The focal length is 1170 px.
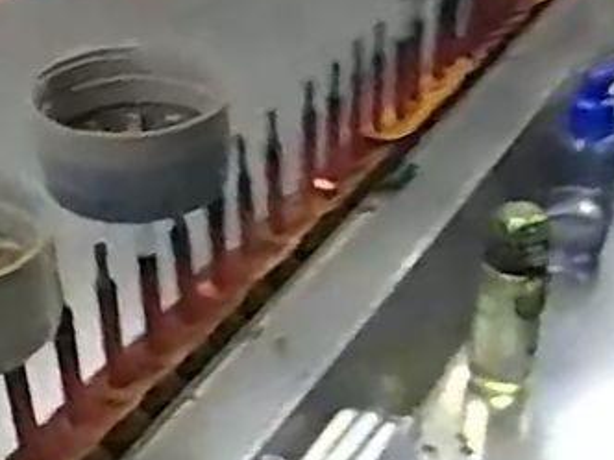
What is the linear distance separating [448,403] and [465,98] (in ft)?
1.242

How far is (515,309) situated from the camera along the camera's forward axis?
45.70 inches

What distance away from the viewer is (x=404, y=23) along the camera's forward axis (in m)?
1.282

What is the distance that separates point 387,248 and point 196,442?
325mm

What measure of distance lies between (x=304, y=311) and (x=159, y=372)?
16.9cm

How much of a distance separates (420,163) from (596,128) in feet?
0.789

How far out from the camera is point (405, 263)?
1129 millimetres

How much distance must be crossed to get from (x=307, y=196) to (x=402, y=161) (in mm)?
157

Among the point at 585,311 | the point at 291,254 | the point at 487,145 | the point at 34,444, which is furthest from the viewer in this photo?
the point at 585,311

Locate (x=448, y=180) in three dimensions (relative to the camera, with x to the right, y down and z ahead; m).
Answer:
(0.153, -0.054, 1.272)

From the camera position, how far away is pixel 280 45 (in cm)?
130.8

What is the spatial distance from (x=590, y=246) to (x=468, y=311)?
0.348 meters

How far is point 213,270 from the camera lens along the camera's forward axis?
1013 mm

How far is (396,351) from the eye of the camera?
1.190 m

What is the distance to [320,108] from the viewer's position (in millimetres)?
1154

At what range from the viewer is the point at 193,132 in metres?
0.860

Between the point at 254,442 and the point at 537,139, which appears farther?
the point at 537,139

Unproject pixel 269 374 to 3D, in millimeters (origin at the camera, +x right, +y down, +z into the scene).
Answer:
(-32, 122, 990)

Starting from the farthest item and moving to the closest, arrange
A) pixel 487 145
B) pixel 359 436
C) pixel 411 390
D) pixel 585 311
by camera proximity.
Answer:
pixel 585 311 > pixel 487 145 > pixel 411 390 > pixel 359 436

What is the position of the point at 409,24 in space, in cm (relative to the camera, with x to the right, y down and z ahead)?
(11.3, -22.2, 130.1)

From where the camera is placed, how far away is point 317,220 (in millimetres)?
1159

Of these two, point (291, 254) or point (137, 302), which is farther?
point (291, 254)
